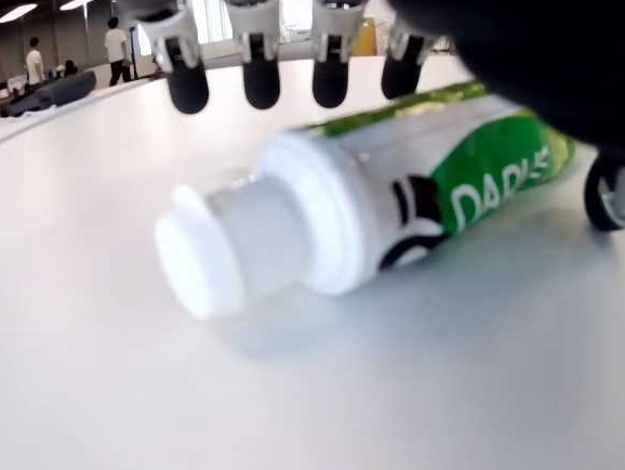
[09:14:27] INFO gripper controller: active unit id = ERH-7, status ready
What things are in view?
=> I can see a tube lying on a white table, dark-tipped robot fingers, and people in the background.
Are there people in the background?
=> Yes, there are people in the background.
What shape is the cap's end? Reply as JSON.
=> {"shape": "round"}
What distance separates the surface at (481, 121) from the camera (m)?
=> Roughly 0.076 m.
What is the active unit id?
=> The active unit id is ERH-7.
